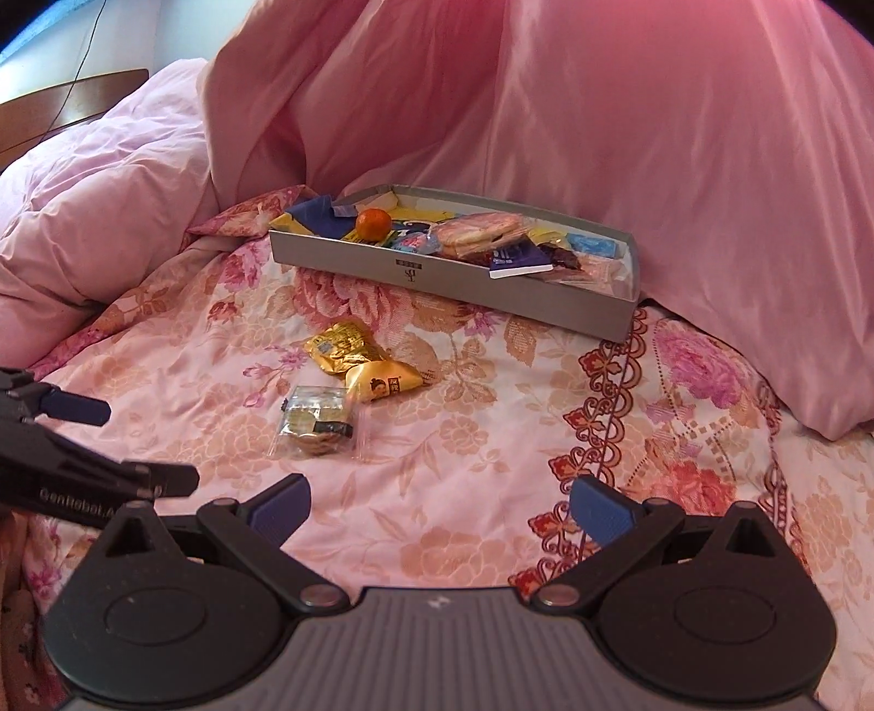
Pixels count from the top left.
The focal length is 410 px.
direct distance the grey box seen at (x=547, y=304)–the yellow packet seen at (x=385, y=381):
139 mm.
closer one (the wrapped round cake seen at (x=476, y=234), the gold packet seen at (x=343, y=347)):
The wrapped round cake.
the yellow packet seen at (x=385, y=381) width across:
30 mm.
